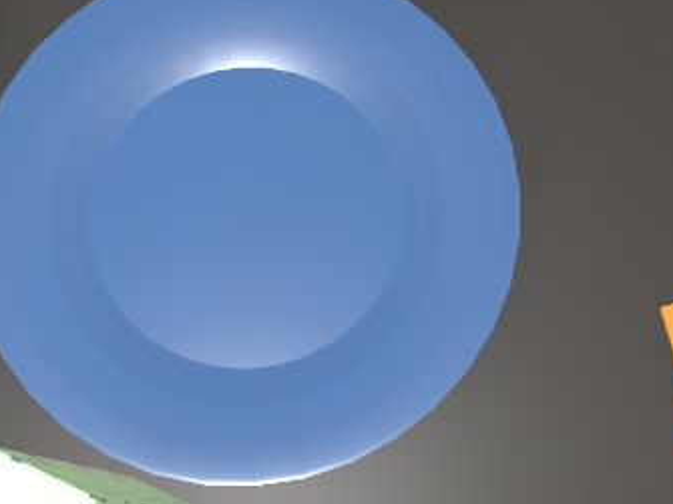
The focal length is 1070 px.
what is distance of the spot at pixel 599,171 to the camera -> 529 millimeters
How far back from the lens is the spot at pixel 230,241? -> 527 millimeters
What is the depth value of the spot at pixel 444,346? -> 498 millimeters
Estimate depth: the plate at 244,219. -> 530 millimeters
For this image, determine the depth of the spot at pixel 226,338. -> 515 millimeters
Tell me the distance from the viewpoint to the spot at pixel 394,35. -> 541 millimeters
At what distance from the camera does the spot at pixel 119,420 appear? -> 499 millimeters
